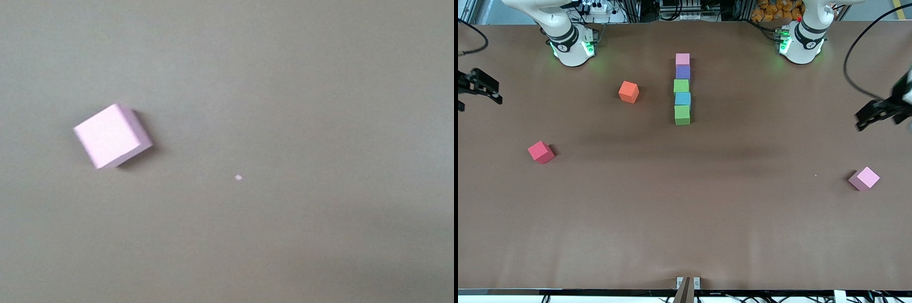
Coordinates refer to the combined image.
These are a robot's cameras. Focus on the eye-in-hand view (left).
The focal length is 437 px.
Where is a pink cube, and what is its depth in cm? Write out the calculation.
Position in the image: (112, 135)
Endpoints: (87, 151), (139, 121)
Size in the image = √((139 - 87)² + (151 - 121)²) = 60 px
Actual size ≈ 7.3 cm
Depth = focal length · actual size / size in the image = 437 · 7.3 / 60 = 53.2 cm
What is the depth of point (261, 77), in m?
0.59
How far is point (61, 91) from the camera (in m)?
0.60
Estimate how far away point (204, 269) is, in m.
0.60
